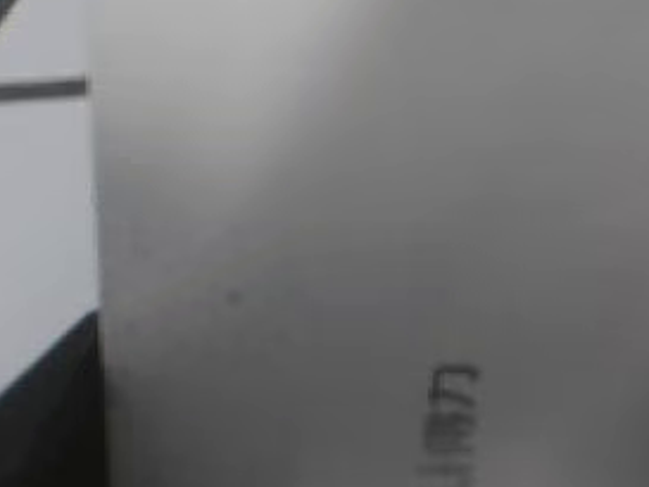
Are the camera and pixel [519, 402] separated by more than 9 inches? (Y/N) N.
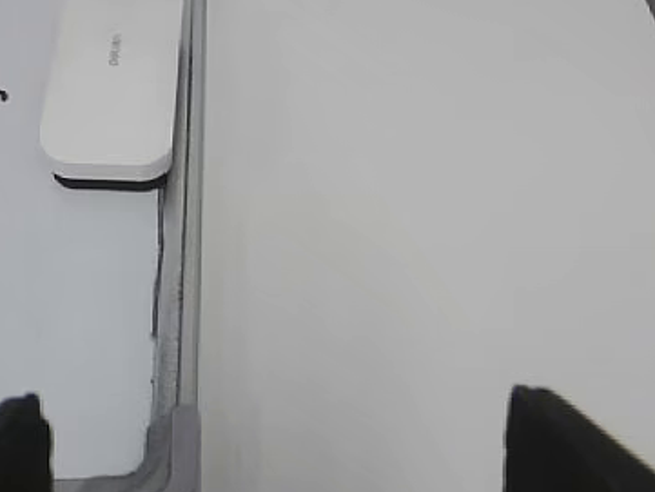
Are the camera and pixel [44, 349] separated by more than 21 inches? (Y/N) N.
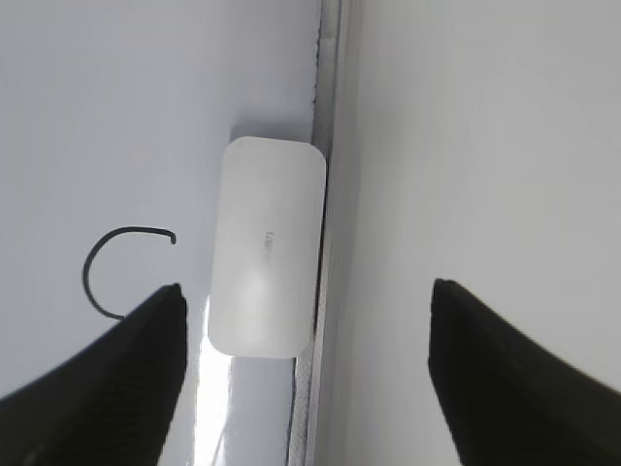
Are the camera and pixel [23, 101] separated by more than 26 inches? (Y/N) N.
